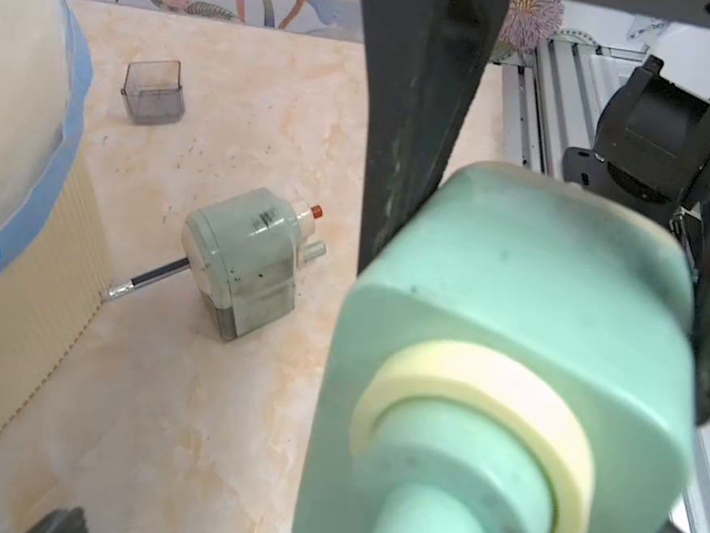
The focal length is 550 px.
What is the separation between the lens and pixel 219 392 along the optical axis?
37.0cm

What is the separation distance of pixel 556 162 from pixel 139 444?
0.436m

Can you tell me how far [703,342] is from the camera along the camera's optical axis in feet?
0.273

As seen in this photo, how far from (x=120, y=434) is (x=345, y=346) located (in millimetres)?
319

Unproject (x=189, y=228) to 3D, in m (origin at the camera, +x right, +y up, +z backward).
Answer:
(-0.103, 0.023, -0.338)

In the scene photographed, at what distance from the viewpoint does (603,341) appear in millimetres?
72

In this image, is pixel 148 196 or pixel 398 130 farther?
pixel 148 196

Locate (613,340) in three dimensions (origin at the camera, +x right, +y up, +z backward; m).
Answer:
(0.034, -0.009, -0.073)

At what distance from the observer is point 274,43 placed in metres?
0.630

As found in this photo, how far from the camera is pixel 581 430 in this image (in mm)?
68

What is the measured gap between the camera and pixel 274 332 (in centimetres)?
40.0

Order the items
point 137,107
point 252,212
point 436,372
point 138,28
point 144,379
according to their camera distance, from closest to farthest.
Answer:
1. point 436,372
2. point 252,212
3. point 144,379
4. point 137,107
5. point 138,28

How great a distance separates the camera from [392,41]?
0.082 m

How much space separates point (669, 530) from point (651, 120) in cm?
33.4

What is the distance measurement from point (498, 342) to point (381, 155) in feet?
0.114

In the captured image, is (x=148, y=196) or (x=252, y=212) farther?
(x=148, y=196)

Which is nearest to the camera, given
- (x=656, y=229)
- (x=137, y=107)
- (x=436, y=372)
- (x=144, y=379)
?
(x=436, y=372)

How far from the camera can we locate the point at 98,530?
31.7 centimetres

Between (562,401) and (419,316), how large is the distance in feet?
0.065

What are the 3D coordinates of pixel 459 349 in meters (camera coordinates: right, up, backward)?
(0.013, -0.010, -0.070)

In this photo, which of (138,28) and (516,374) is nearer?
(516,374)

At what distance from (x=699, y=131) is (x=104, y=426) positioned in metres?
0.416

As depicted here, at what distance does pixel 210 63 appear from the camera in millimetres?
596
